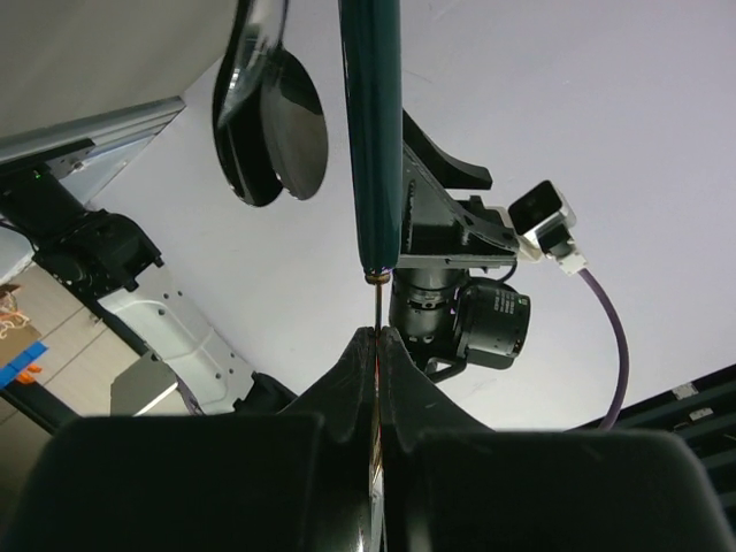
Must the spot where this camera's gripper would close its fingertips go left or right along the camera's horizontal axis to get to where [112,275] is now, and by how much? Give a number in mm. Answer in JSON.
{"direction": "left", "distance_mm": 268}

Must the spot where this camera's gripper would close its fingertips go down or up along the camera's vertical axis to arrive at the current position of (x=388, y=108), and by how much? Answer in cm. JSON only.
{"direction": "up", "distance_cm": 5.8}

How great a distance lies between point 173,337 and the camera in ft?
1.644

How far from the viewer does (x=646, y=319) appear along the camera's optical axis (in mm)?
785

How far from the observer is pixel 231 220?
0.783 metres

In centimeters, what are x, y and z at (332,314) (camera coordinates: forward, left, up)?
(84.4, 7.7, -7.1)

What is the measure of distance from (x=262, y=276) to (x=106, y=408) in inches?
143.19

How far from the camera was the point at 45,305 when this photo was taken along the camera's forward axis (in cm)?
348.3

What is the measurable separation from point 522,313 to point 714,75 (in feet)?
1.641

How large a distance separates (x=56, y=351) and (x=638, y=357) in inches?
160.23

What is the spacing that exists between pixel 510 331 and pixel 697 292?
22.17 inches

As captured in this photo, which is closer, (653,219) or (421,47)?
(421,47)

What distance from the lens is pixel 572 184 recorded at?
2.275ft

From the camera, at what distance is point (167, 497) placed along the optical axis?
30 millimetres

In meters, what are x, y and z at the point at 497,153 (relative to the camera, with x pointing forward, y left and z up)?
(0.686, -0.189, 0.189)

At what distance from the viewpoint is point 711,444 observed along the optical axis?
164.5 cm

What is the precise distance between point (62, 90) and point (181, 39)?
13.6cm

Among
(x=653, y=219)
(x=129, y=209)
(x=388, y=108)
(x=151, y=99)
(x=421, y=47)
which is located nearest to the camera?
(x=388, y=108)

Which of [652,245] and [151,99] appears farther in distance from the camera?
[652,245]

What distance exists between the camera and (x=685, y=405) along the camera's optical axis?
1.742m

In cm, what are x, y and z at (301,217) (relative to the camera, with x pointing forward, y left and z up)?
(76.5, 12.2, 10.0)

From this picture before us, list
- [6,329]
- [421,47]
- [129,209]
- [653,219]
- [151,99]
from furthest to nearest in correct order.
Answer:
1. [6,329]
2. [129,209]
3. [653,219]
4. [421,47]
5. [151,99]

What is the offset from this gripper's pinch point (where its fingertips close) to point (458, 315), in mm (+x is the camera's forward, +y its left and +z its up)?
(239, -72, -14)

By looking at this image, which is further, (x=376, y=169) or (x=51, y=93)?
(x=51, y=93)

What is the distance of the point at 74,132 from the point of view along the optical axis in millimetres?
472

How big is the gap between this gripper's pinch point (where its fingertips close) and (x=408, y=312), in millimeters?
239

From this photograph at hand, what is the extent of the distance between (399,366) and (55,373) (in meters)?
4.309
